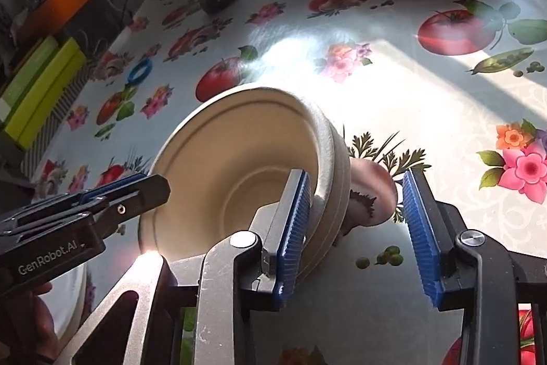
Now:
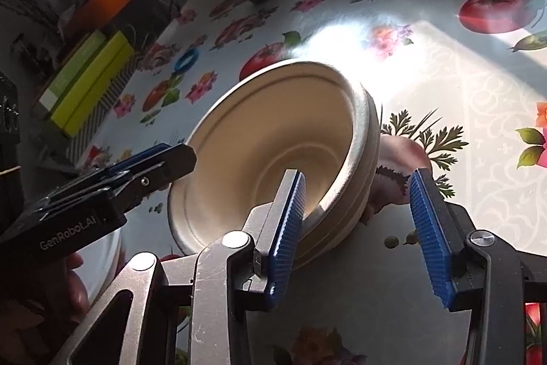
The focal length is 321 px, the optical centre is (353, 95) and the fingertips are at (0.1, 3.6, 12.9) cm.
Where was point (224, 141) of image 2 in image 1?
[188, 165]
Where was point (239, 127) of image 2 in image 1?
[201, 152]
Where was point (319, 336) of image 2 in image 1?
[302, 354]
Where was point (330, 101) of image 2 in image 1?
[292, 127]
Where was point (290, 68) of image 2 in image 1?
[251, 93]
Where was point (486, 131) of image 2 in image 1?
[449, 154]
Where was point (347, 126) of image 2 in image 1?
[310, 152]
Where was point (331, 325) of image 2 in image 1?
[312, 344]
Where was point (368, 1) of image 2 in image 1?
[325, 17]
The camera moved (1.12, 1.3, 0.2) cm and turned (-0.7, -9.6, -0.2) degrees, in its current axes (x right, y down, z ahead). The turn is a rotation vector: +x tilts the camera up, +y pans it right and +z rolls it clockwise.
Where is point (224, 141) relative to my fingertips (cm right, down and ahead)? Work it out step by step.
In image 1: (188, 165)
Lens distortion: too large to triangulate
Depth ~ 20.0 cm
Right of the camera ~ -8.6 cm
Down from the camera ~ 3.1 cm
From the fingertips = (right, down, depth) - fingertips = (-8.6, 3.1, 20.0) - (0.1, 3.6, 12.9) = (-8.7, -0.5, 7.1) cm
Is that point where the fingertips would close? no
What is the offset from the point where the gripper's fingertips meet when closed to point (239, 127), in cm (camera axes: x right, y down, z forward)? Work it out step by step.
In image 1: (201, 152)
Lens distortion: too large to triangulate
Depth ~ 20.5 cm
Right of the camera ~ -7.7 cm
Down from the camera ~ 2.1 cm
From the fingertips = (right, down, depth) - fingertips = (-7.7, 2.1, 20.5) - (0.1, 3.6, 12.9) = (-7.8, -1.5, 7.6) cm
Is that point where the fingertips would close? no
